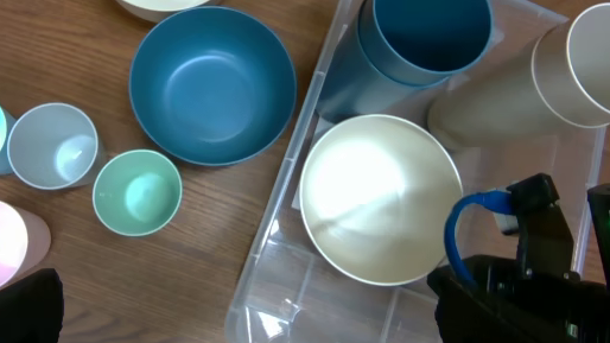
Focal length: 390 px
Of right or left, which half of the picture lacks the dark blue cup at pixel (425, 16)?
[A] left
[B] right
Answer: [A]
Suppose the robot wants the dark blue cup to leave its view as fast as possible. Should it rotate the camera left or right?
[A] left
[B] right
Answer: [A]
